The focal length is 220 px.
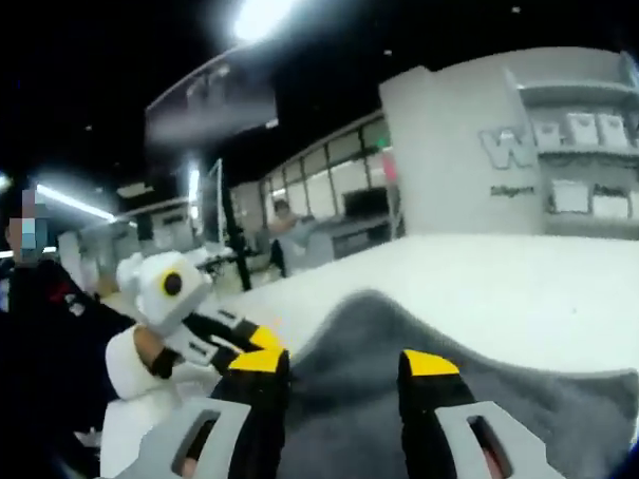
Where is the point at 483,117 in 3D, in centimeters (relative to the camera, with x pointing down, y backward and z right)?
(-137.4, -168.1, 172.9)

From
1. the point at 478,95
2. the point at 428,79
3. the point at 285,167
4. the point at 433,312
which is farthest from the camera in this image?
the point at 285,167

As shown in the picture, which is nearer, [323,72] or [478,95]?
[478,95]

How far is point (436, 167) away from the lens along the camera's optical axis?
2.276 metres

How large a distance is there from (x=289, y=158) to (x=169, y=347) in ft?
19.333

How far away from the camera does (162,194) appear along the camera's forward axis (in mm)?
4085

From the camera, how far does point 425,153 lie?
2328 millimetres

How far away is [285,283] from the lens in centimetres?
63.5

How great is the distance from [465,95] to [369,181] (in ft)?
7.669

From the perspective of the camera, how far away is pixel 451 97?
187.9cm

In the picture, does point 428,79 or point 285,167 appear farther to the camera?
point 285,167

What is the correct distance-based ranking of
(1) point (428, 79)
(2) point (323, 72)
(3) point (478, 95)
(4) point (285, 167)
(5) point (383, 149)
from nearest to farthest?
(3) point (478, 95) → (1) point (428, 79) → (2) point (323, 72) → (5) point (383, 149) → (4) point (285, 167)

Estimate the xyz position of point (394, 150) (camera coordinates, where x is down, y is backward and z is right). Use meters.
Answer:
(-1.161, -2.608, 0.940)

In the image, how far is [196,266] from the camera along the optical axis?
1.607 ft

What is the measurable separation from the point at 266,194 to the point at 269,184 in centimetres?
33.5

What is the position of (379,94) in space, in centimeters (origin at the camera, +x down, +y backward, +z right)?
(-202.6, -254.7, 77.8)

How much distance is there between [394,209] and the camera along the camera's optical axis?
2632 mm

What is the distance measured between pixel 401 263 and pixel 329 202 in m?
4.315

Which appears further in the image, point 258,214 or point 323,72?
point 258,214

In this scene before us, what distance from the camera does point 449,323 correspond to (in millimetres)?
264

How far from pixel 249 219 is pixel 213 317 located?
6056mm

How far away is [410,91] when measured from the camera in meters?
2.205

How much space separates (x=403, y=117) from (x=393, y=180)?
867mm
